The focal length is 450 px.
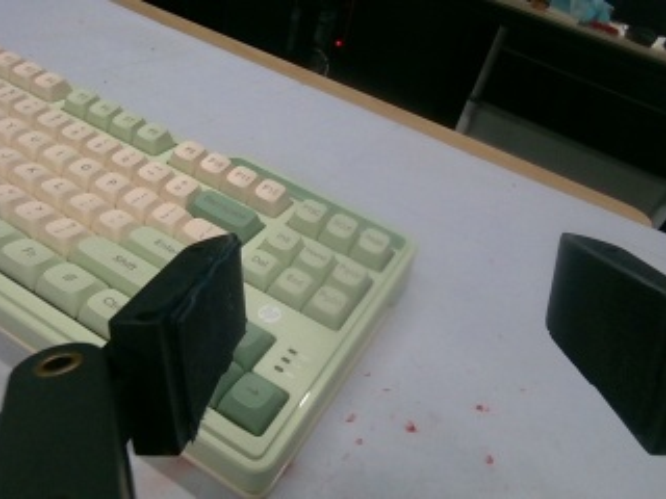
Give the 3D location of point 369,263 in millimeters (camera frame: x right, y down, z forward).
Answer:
(19, 7, 231)

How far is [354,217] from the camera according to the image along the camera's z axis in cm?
26.4

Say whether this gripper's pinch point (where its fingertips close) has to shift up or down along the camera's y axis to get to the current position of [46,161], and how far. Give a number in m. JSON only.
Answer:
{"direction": "up", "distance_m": 0.053}

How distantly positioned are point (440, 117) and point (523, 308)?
1581mm

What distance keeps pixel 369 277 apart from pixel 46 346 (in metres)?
0.137

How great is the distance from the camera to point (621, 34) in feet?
3.534

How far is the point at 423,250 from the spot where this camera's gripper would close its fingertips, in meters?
0.200

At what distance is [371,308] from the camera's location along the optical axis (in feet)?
0.700

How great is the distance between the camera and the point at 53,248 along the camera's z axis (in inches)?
8.07

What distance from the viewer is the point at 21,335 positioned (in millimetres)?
186

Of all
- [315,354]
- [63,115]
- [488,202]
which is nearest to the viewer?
[315,354]

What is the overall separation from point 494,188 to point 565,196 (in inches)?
3.16

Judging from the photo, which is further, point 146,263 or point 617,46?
point 617,46

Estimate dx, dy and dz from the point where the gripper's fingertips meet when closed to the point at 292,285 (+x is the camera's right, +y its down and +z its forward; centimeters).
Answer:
(-3.4, 1.0, 9.6)

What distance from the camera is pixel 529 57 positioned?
1457 millimetres

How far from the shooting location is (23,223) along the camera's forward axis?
210mm

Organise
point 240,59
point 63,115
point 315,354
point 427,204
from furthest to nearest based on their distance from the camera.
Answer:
1. point 240,59
2. point 427,204
3. point 63,115
4. point 315,354

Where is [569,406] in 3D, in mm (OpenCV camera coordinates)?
(122, 81, 226)

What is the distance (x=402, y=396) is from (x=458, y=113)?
163.4 centimetres

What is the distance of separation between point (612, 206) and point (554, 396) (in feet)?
0.994

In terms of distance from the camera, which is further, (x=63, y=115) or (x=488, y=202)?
(x=488, y=202)

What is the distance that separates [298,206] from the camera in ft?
0.800

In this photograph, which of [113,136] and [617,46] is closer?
[113,136]

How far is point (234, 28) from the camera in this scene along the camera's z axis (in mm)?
1713

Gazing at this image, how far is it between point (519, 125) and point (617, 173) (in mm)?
371

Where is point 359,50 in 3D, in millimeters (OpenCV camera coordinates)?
(110, -825, 1869)

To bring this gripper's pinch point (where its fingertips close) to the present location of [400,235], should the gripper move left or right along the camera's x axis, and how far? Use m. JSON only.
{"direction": "right", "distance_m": 0.023}
